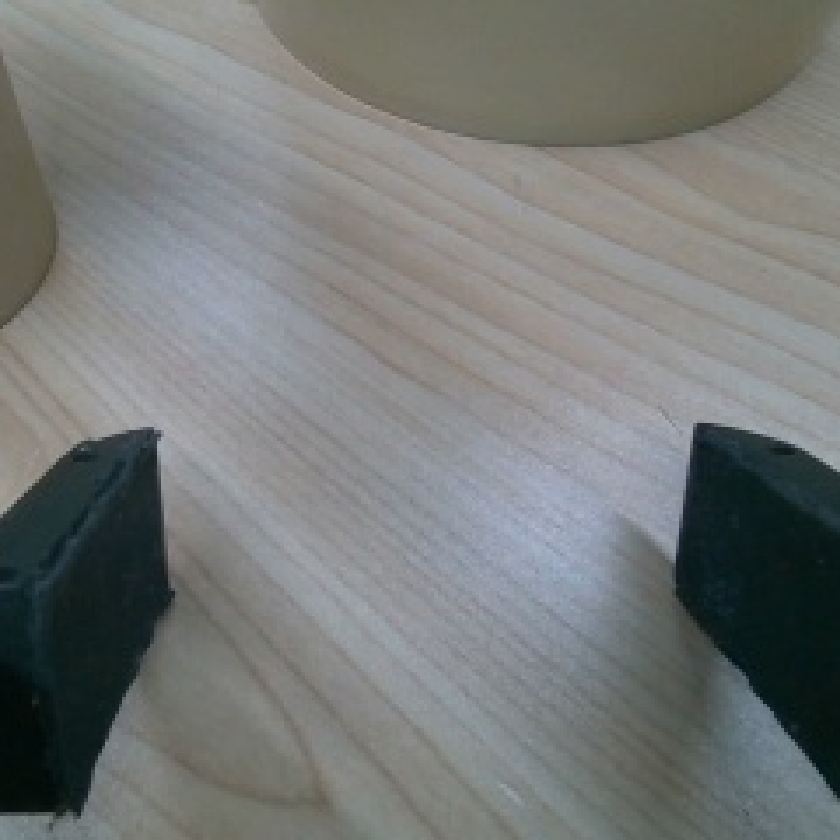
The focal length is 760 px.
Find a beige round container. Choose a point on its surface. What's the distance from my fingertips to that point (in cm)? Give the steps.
Where the fingertips would meet: pixel (418, 478), depth ≈ 11.2 cm
Beige round container: pixel (533, 71), depth ≈ 13.4 cm
Forward = object depth - fingertip depth = 13.4 - 11.2 = 2.2 cm
Right of the fingertips ≈ 2.2 cm
Down from the fingertips ≈ -7.0 cm
Total distance = sqrt(forward^2 + right^2 + down^2) = sqrt(2.2^2 + 2.2^2 + (-7.0)^2) = 7.7 cm
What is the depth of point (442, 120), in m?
0.147
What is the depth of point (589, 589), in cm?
10.3
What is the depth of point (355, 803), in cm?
9.0
